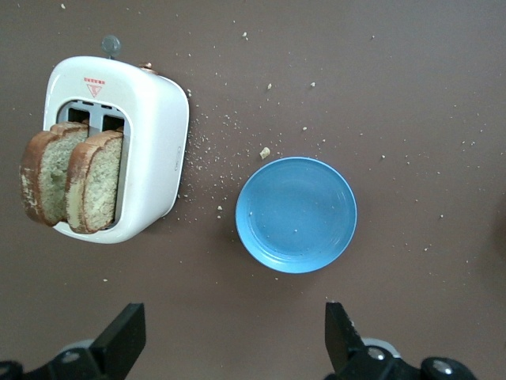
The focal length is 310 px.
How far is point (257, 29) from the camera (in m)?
0.47
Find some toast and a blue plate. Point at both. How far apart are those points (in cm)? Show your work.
Toast: at (44, 161), depth: about 29.9 cm
Blue plate: at (296, 210), depth: about 51.8 cm
Offset in the image plane: about 28.2 cm
Depth offset = 51.8 - 29.9 = 21.9 cm
Distance = sqrt(offset in the image plane^2 + depth offset^2) = sqrt(28.2^2 + 21.9^2) = 35.7 cm
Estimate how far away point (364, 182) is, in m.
0.51
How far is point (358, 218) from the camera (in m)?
0.52
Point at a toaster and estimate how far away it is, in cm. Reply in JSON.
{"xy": [115, 94], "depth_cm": 34.0}
